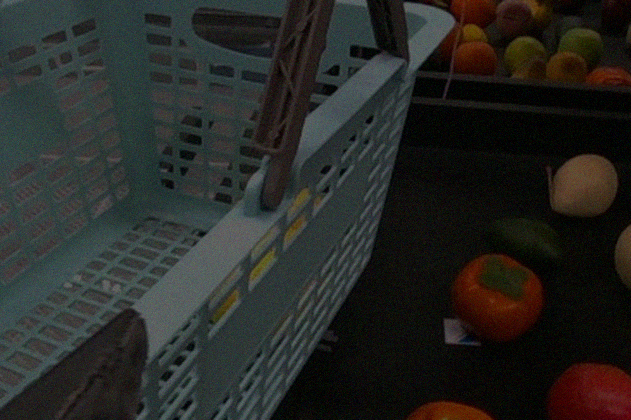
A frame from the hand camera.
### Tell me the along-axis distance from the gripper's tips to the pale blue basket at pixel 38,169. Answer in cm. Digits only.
34.1

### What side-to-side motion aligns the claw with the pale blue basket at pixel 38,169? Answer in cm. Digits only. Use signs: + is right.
-20.8

